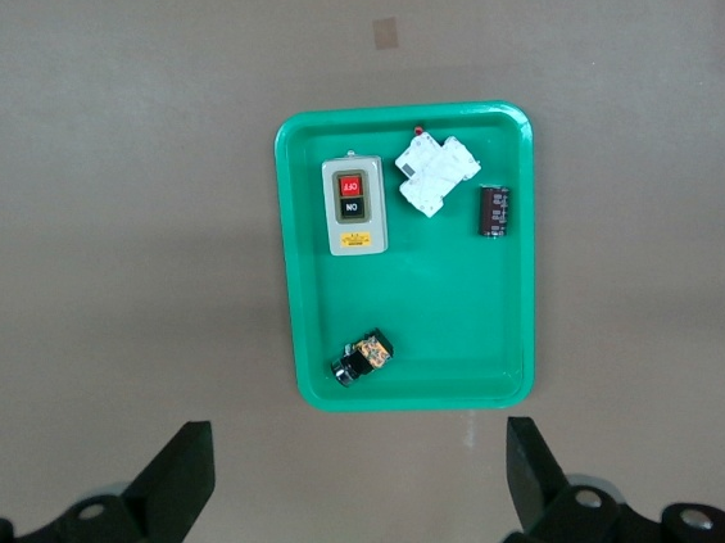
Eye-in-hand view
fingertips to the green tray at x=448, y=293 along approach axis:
39.2 cm
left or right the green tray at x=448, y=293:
Right
